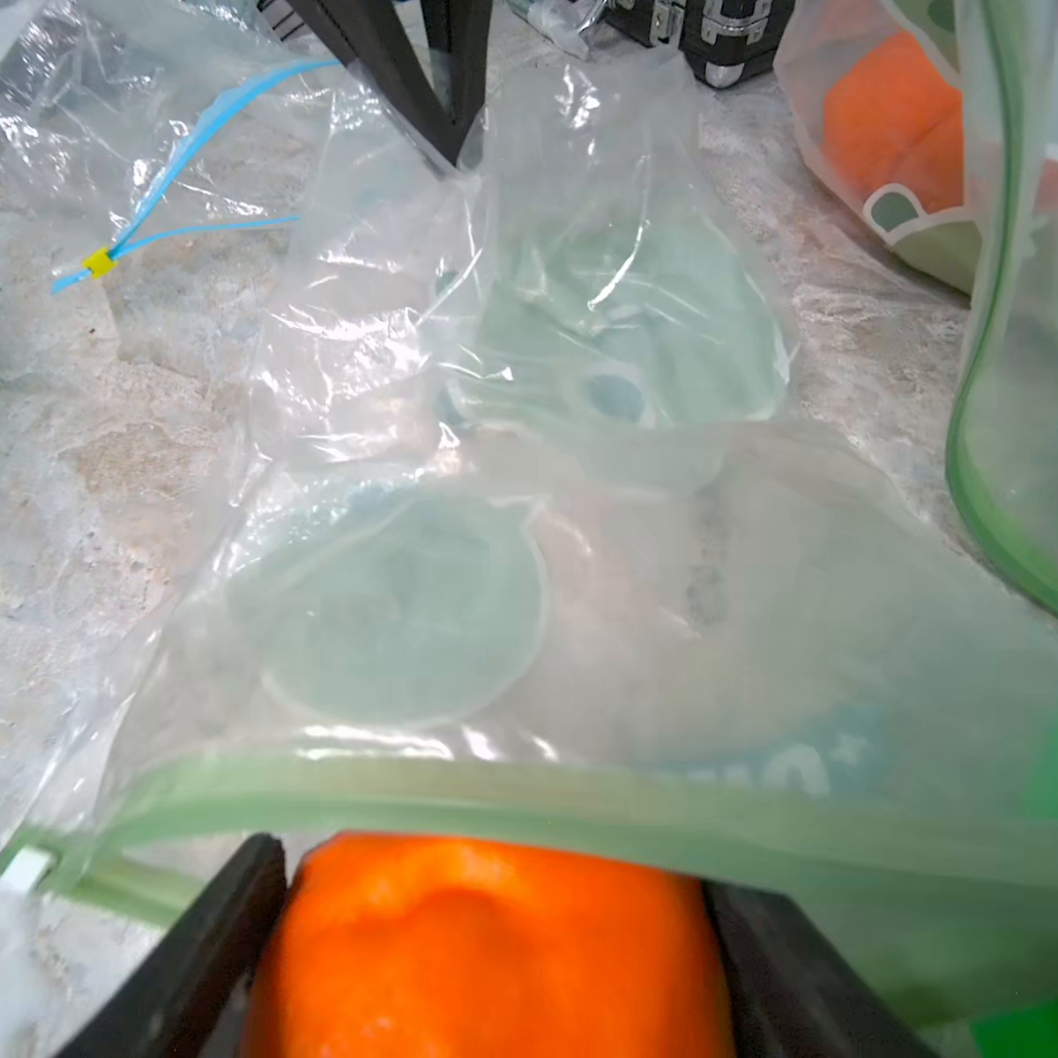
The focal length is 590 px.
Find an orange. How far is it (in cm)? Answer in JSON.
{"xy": [523, 982], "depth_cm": 6.2}
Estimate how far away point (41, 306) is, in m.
0.313
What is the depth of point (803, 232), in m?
0.310
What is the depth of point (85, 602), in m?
0.229
